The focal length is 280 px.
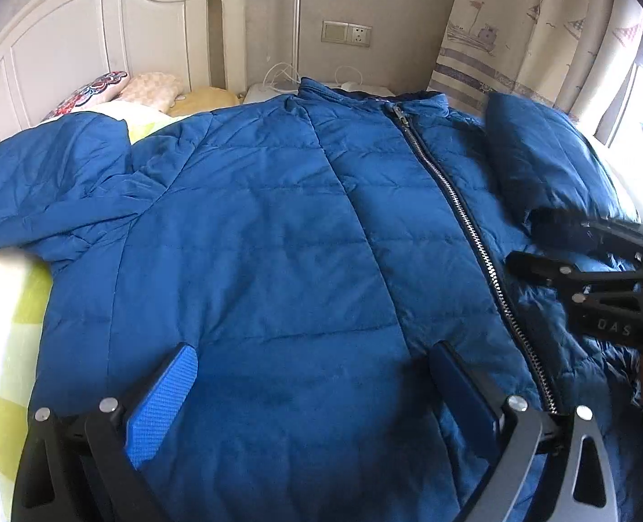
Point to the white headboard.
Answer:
[88, 37]

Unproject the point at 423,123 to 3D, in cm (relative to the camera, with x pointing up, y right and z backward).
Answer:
(14.4, 10.7, -25.4)

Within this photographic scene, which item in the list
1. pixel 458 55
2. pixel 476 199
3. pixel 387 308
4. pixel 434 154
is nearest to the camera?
pixel 387 308

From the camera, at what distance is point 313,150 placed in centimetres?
20.4

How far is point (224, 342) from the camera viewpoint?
0.345 feet

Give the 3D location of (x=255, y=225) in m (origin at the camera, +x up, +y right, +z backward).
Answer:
(0.020, -0.036, -0.151)

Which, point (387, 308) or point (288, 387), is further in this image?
point (387, 308)

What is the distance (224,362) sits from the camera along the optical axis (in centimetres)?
9.9

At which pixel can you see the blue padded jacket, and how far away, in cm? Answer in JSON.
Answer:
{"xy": [269, 250], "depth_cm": 14.1}

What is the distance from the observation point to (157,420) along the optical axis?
67mm

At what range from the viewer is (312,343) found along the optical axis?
109mm

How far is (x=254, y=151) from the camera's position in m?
0.197

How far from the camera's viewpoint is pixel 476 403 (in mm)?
70

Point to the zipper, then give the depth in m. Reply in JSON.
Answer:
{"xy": [464, 214], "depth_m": 0.173}

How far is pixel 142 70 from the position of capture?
657 mm

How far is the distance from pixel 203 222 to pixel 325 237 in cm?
6.9

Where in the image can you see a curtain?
(505, 37)

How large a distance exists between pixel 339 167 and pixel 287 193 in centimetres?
4.7

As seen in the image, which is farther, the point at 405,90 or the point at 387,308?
the point at 405,90

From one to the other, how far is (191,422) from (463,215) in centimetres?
19.2

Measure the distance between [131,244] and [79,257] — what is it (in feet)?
0.113
